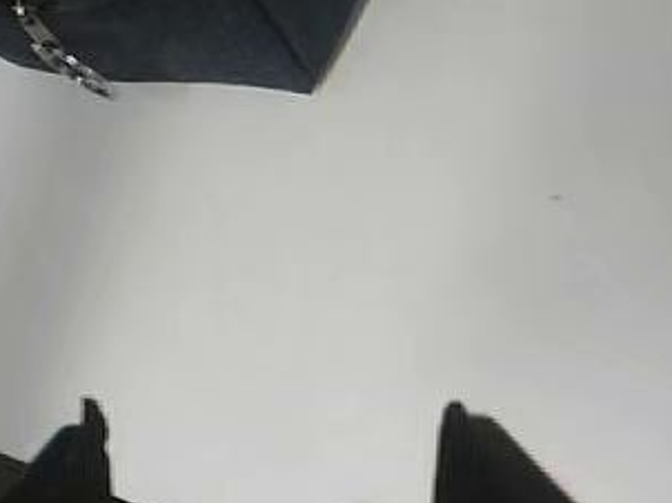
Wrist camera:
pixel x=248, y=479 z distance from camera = 37 centimeters
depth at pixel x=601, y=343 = 35 centimeters
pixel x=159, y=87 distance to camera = 40 centimeters
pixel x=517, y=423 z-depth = 35 centimeters
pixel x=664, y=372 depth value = 35 centimeters
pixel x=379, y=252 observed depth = 37 centimeters
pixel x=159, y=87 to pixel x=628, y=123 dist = 16 centimeters
